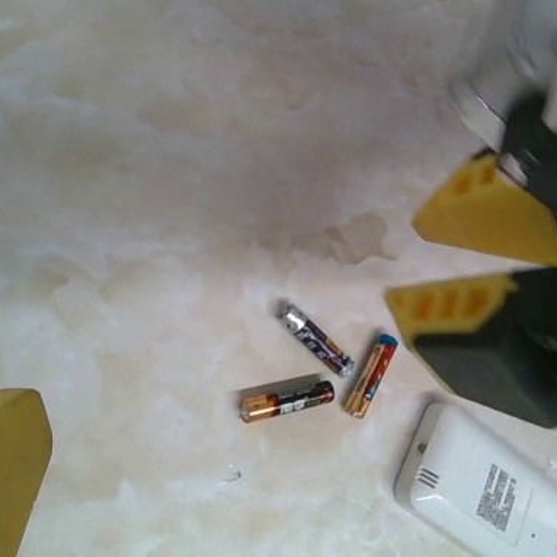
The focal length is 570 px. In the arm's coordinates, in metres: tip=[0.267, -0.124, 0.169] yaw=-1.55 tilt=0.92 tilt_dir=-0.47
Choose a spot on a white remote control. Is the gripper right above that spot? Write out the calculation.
White remote control: at (490, 501)
Going straight down, the gripper lands at: (113, 410)
Gap right in the picture ≈ 0.179 m
Gap up in the picture ≈ -0.041 m
Picture right, in the arm's axes = (cos(yaw), sin(yaw)) = (cos(-1.55), sin(-1.55)) = (0.021, -1.000)
Picture up, in the arm's axes = (-sin(yaw), cos(yaw)) = (1.000, 0.021)
Move = gap right × picture right + gap up × picture up = 0.179 × (0.021, -1.000) + (-0.041) × (1.000, 0.021) = (-0.037, -0.180) m
Goal = tip + move = (0.267, -0.124) + (-0.037, -0.180) = (0.230, -0.304) m
Distance to move = √((-0.037)² + (-0.180)²) = 0.184 m
Lined up (within 0.02 m)? 0.184 ≥ 0.02, so no
